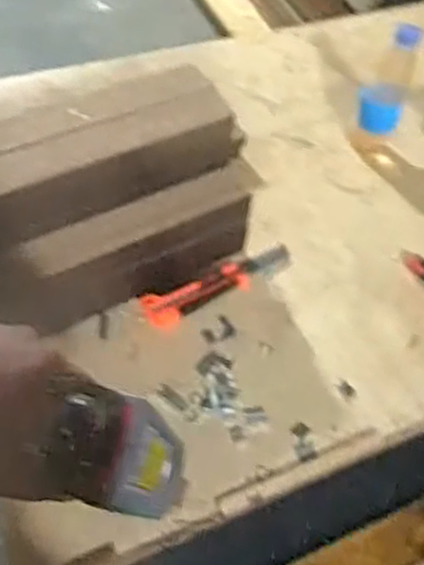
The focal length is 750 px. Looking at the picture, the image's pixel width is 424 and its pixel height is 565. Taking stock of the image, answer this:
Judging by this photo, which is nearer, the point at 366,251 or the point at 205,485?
the point at 205,485

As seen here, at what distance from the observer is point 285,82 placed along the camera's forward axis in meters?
1.171

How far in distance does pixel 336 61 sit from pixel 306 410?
65.9cm

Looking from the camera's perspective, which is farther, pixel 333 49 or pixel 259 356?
pixel 333 49

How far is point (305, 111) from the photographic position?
1115 mm

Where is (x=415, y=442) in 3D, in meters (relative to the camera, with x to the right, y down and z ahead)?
(0.210, 0.163, 0.782)

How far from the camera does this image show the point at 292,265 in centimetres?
91.9

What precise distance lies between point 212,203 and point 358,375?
0.251 meters

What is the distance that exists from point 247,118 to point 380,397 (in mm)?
464

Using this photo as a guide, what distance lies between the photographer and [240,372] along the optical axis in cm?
82.0

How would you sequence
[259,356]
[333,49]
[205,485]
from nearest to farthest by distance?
[205,485] → [259,356] → [333,49]

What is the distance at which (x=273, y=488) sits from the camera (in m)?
0.740

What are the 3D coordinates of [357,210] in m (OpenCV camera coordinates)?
(0.194, -0.096, 0.991)

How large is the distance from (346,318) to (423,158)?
313 millimetres

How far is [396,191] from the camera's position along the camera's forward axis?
101.7 centimetres

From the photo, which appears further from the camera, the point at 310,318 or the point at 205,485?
the point at 310,318

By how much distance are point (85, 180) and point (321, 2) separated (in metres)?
1.684

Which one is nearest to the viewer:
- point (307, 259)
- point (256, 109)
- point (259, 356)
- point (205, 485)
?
point (205, 485)

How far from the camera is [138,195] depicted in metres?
0.811

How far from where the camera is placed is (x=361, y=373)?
2.743 feet

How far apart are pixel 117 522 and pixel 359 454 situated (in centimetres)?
25.0

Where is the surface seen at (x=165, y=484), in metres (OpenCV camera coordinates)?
(-0.022, 0.097, 0.371)

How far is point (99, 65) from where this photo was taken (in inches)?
45.78
